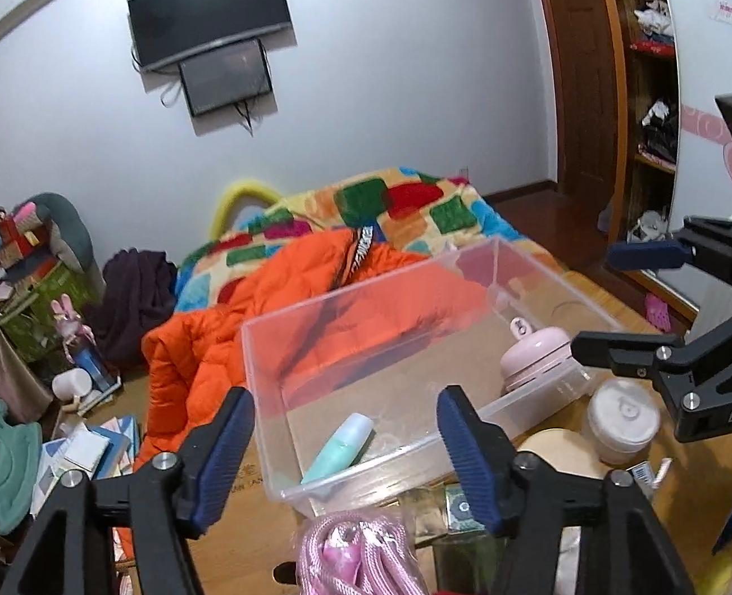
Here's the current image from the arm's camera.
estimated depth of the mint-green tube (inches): 9.2
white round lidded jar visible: yes
